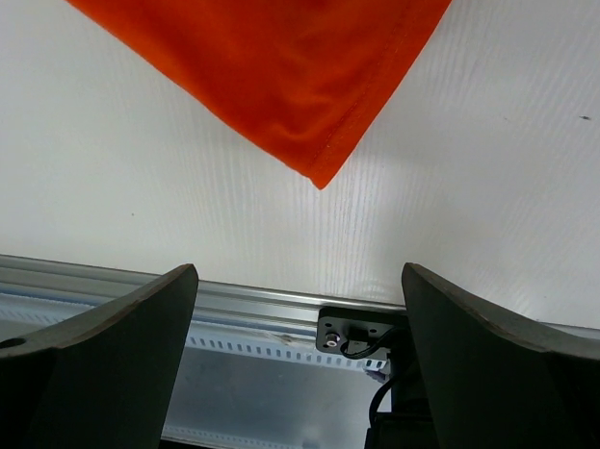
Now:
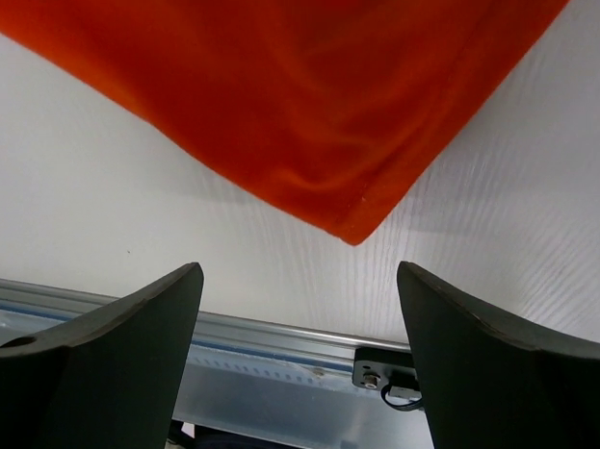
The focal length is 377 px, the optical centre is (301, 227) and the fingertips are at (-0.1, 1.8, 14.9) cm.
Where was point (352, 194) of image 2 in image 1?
[320, 143]
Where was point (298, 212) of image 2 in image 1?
[282, 157]
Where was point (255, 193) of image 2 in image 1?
[254, 142]
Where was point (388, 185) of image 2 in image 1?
[344, 136]
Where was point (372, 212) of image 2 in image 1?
[334, 157]
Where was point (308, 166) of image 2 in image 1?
[292, 121]
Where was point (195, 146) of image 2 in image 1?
[214, 105]
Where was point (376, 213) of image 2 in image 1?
[336, 159]
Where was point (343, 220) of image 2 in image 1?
[313, 163]
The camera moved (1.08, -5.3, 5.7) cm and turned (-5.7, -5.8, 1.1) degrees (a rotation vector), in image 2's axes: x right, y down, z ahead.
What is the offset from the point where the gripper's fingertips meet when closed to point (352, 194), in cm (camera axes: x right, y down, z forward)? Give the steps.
Match in image 1: (320, 143)
Lens distortion: small
With the camera's turn undone = (320, 143) rotated by (5.7, 5.8, -1.1) degrees = (358, 101)
Shift in y = 101 - 194 = -93 px
Pixels from centre = 101 - 227 = -126 px
Depth = (focal length * move down - pixels from centre * move ahead) / shift = (377 * (-5.3) - (-126) * 5.7) / (-93) = (-1998.1 - (-718.2)) / (-93) = -1279.9 / (-93) = 13.8 cm
Right of the camera = (x - centre x) * depth / focal length = (352 - 301) * 13.8 / 377 = 1.9 cm
Down from the camera = (y - centre y) * depth / focal length = (194 - 227) * 13.8 / 377 = -1.2 cm
From the fingertips = (right, down, depth) - fingertips = (1.9, -1.2, 13.8) - (-0.1, 1.8, 14.9) = (2.0, -3.0, -1.1) cm
Between the fingers? no
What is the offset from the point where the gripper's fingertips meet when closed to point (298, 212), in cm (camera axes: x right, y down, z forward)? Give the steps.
Match in image 1: (282, 157)
Lens distortion: small
With the camera's turn undone = (282, 157) rotated by (5.7, 5.8, -1.1) degrees = (318, 117)
Shift in y = 117 - 212 = -95 px
Pixels from centre = 117 - 227 = -110 px
Depth = (focal length * move down - pixels from centre * move ahead) / shift = (377 * (-5.3) - (-110) * 5.7) / (-95) = (-1998.1 - (-627)) / (-95) = -1371.1 / (-95) = 14.4 cm
Right of the camera = (x - centre x) * depth / focal length = (298 - 301) * 14.4 / 377 = -0.1 cm
Down from the camera = (y - centre y) * depth / focal length = (212 - 227) * 14.4 / 377 = -0.6 cm
From the fingertips = (right, down, depth) - fingertips = (-0.1, -0.6, 14.4) - (-0.1, 1.8, 14.9) = (0.0, -2.4, -0.5) cm
Between the fingers? no
